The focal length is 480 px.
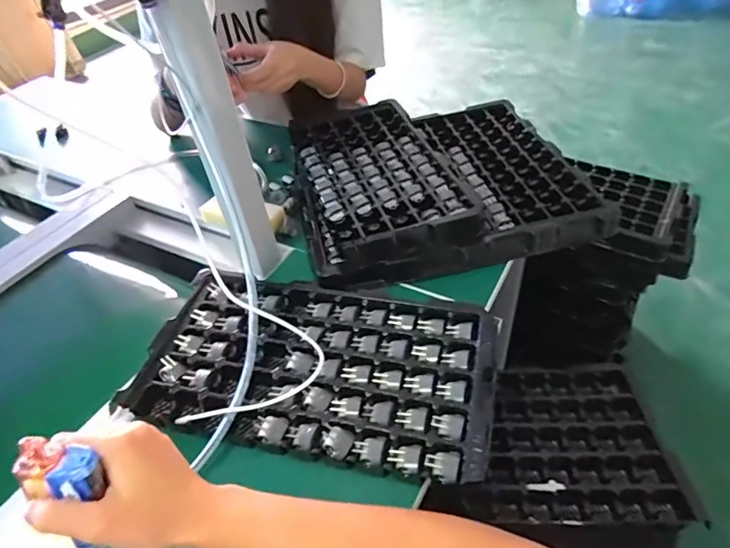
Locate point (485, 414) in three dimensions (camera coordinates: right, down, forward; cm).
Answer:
(11.5, 13.4, 45.5)

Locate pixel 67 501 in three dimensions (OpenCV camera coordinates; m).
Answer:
(-0.197, 0.151, 0.316)

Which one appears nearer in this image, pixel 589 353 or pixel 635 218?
pixel 635 218

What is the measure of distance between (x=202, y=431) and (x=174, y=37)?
1.215 feet

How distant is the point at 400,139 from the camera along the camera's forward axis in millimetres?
759

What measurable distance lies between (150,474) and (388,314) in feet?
0.931

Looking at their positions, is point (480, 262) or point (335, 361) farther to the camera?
point (480, 262)

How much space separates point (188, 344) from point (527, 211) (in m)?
0.464

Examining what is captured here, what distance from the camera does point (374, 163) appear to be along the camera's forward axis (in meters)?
0.718

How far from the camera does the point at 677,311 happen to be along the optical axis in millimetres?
1367

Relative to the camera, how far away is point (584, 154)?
6.781 feet

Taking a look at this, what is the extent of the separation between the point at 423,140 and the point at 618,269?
1.240 ft

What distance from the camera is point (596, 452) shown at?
0.543 metres

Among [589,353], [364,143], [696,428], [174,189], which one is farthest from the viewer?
[696,428]

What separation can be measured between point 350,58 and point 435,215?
496 millimetres

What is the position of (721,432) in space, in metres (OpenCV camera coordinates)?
(0.907, 0.403, 1.211)

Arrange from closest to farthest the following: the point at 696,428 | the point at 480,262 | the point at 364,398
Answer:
the point at 364,398, the point at 480,262, the point at 696,428

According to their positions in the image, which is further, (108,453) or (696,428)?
(696,428)

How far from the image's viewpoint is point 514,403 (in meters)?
0.611

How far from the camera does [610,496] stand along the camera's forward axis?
1.671 ft

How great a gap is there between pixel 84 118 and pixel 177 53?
743 mm

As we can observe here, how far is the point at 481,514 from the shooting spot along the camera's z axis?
0.519 metres

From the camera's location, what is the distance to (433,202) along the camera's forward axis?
2.081ft
